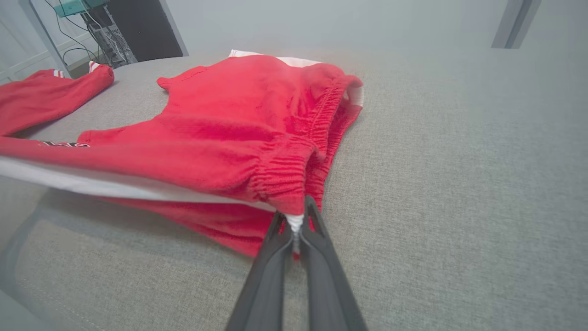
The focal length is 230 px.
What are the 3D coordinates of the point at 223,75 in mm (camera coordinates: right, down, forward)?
(-94, -122, 307)

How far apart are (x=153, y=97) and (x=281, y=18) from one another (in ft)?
1.508

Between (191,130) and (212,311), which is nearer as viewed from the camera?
(212,311)

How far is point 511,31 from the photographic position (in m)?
0.495

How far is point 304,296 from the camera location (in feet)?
0.408

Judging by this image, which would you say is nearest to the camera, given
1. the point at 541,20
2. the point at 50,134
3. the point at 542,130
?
the point at 542,130

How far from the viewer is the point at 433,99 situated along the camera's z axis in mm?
230

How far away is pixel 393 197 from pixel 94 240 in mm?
229

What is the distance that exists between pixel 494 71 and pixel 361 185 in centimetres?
25.0

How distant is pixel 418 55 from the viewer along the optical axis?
0.317 m

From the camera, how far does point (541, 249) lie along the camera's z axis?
12.5cm

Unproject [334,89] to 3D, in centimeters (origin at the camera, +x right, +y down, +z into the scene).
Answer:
(3.4, -6.2, 18.6)

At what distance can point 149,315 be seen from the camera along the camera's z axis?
13.1 cm

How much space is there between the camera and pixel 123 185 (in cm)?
13.0

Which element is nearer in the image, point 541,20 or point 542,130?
point 542,130

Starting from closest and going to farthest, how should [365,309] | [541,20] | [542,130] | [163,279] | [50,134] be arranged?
[365,309]
[163,279]
[542,130]
[50,134]
[541,20]

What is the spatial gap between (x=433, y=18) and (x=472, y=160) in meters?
0.535

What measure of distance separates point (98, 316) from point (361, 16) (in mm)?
706

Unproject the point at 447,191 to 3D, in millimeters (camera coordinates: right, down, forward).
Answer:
(108, 19, 157)

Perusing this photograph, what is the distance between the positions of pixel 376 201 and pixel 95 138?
0.301 m

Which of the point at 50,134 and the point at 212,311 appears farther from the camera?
the point at 50,134

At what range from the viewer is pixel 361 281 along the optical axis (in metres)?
0.127

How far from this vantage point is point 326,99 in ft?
0.599
